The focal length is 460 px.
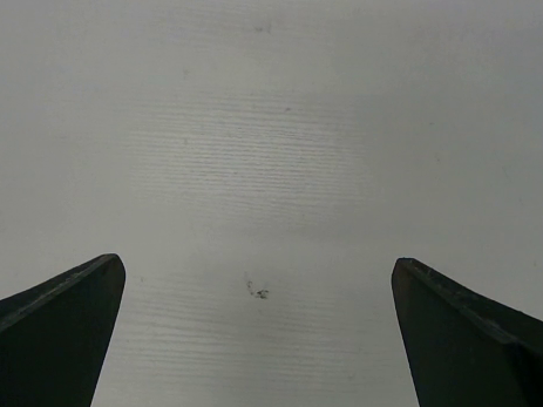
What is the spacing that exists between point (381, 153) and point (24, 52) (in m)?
0.261

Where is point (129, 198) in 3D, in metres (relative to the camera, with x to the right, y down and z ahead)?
(-0.099, -0.003, 0.319)

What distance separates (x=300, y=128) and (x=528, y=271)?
0.191 m

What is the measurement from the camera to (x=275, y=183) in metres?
0.321

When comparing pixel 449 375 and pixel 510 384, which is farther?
pixel 449 375

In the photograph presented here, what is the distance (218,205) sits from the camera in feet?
1.050

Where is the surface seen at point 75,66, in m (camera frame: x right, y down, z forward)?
(-0.137, -0.096, 0.321)

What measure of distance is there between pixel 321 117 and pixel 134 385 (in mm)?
228

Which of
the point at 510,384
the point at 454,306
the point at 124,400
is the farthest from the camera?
the point at 124,400

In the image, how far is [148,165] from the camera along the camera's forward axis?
0.320 m

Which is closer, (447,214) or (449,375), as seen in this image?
(449,375)

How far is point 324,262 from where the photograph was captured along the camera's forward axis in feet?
1.050

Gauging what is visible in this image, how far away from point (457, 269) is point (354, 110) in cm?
13.4

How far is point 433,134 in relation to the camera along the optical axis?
32.4 cm

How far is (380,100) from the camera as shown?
1.063 ft

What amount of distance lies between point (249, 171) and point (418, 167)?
11.9 cm

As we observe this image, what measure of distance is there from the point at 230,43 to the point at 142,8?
0.218 ft

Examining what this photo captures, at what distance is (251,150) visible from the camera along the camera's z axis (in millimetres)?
322

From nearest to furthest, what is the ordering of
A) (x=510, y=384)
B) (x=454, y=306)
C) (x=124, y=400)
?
1. (x=510, y=384)
2. (x=454, y=306)
3. (x=124, y=400)

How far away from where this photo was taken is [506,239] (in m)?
0.322

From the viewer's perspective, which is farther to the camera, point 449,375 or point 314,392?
point 314,392

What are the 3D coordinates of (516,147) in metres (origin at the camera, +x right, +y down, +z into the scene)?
(0.175, -0.040, 0.325)

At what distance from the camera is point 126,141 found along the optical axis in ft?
1.051
